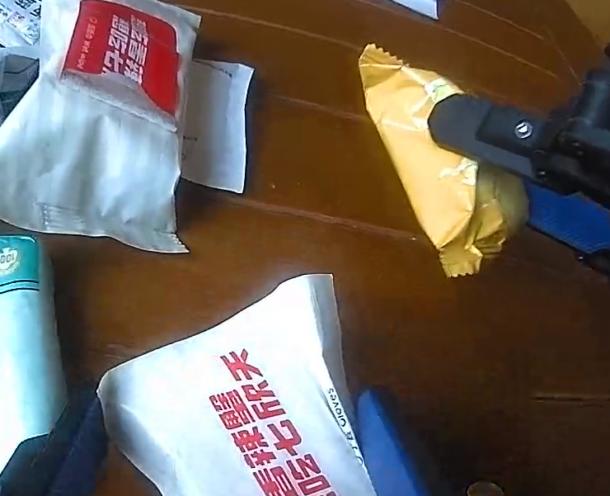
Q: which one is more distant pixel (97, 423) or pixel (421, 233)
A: pixel (421, 233)
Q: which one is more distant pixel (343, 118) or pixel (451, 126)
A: pixel (343, 118)
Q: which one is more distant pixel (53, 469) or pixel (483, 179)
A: pixel (483, 179)
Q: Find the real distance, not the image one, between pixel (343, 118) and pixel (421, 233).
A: about 66 mm
